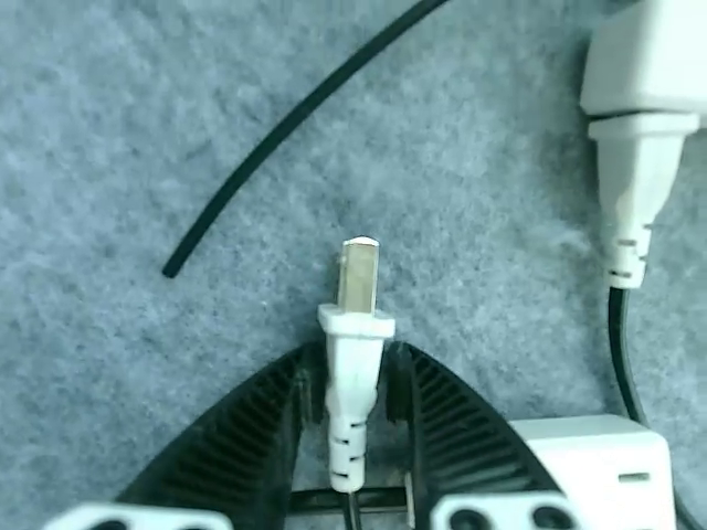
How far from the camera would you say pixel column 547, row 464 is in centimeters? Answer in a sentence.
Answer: The scene depth at pixel column 547, row 464 is 10.6 centimeters.
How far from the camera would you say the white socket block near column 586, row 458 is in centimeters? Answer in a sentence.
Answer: The scene depth at the white socket block near column 586, row 458 is 10.6 centimeters.
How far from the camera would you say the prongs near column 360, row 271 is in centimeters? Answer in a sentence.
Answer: The scene depth at the prongs near column 360, row 271 is 10.6 centimeters.
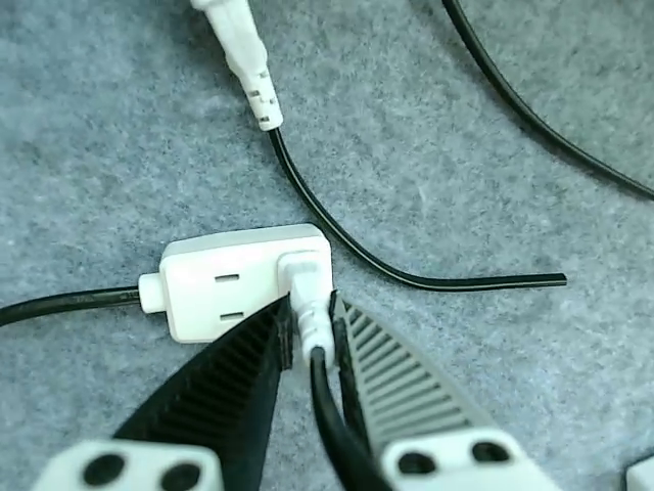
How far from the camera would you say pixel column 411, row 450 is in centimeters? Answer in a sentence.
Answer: The scene depth at pixel column 411, row 450 is 7.7 centimeters.
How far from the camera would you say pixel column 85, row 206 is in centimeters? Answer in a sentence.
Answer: The scene depth at pixel column 85, row 206 is 12.1 centimeters.
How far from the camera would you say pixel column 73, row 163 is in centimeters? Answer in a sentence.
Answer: The scene depth at pixel column 73, row 163 is 11.7 centimeters.
